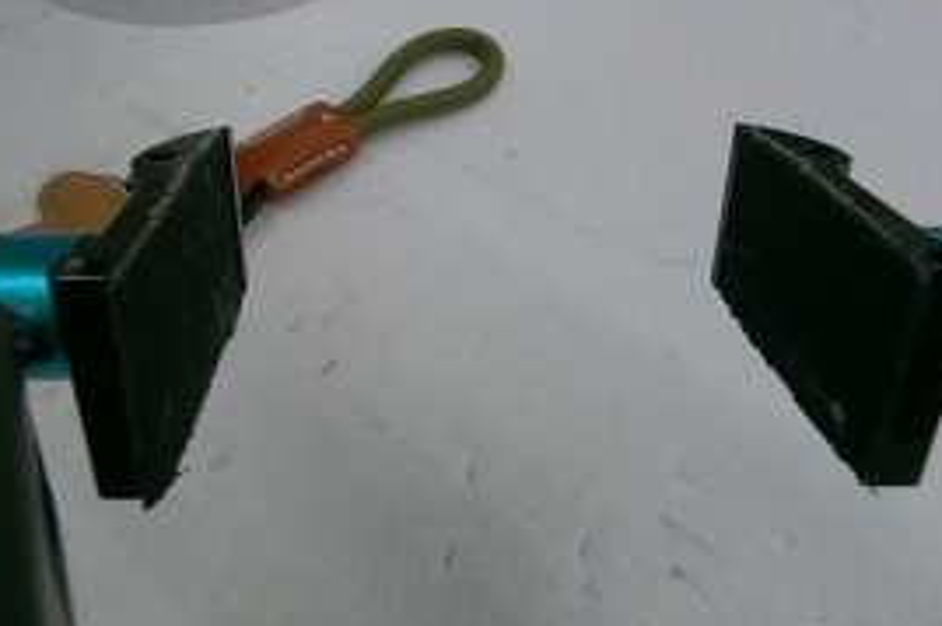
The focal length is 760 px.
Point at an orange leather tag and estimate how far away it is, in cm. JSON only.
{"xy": [313, 138], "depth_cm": 21.9}
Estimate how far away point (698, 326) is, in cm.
19.3
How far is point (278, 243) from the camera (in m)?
0.208
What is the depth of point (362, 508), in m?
0.163
